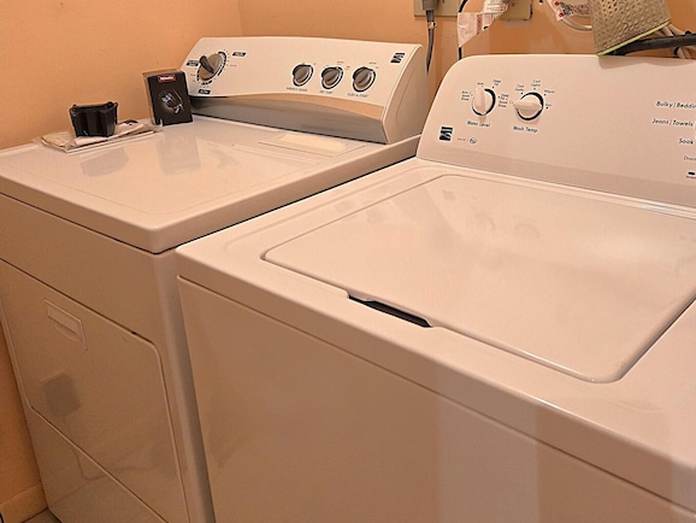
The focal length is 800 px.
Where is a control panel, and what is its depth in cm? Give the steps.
Position in the image: (311, 83)
Edge pixels: (183, 69), (426, 95)
Apparent size = sqrt((426 - 183)**2 + (95 - 69)**2) = 244 px
Actual size ~ 44.0 cm
Distance from the camera = focal length * actual size / apparent size = 800 * 44.0 / 244 = 144.3 cm
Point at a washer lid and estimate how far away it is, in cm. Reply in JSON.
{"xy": [522, 268], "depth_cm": 90.5}
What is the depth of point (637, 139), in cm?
108.6
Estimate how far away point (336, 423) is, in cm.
86.9
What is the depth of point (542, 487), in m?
0.726
